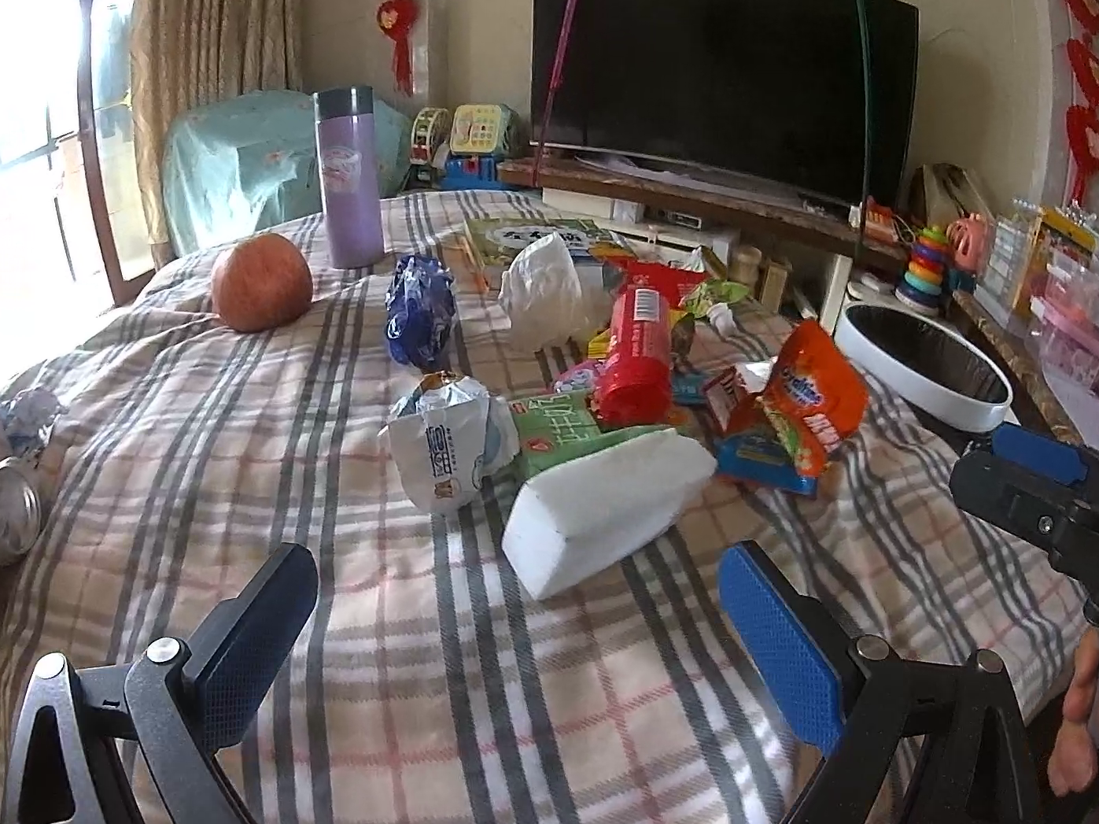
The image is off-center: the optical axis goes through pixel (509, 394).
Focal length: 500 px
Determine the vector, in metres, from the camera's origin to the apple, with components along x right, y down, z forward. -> (-0.218, -0.090, 0.379)
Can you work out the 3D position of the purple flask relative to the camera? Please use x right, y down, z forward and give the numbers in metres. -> (-0.174, -0.229, 0.463)
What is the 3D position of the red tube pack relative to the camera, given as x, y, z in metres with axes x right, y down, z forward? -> (0.060, -0.022, 0.250)
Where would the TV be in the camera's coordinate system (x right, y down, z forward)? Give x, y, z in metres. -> (0.581, -0.947, 1.134)
